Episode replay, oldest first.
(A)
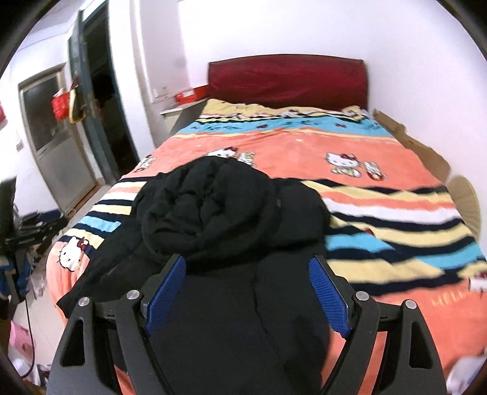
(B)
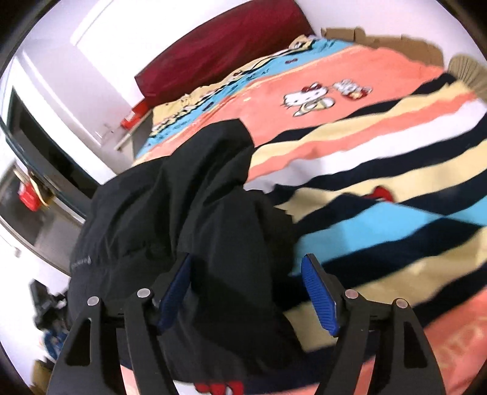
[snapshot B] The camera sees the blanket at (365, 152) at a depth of 23.8 centimetres.
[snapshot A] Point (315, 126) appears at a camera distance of 104.5 centimetres.
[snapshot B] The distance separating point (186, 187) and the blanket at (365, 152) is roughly 25.8 centimetres.
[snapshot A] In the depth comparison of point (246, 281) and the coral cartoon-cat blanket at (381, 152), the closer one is point (246, 281).
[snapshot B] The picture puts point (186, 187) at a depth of 16.1 centimetres.
